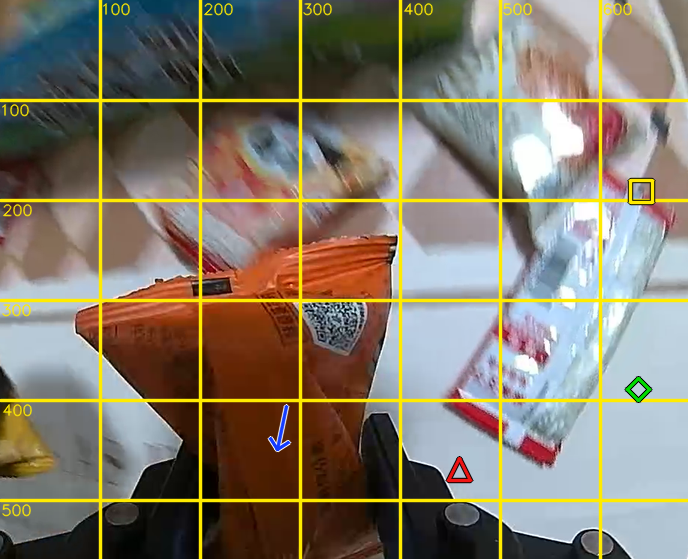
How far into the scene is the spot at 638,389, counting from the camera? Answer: 18.7 centimeters
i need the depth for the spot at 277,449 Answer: 8.5 centimeters
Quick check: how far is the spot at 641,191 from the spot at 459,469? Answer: 15.9 centimeters
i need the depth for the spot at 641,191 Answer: 19.2 centimeters
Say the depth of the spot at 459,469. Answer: 19.9 centimeters
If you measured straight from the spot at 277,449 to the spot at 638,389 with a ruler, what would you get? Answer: 18.6 centimeters
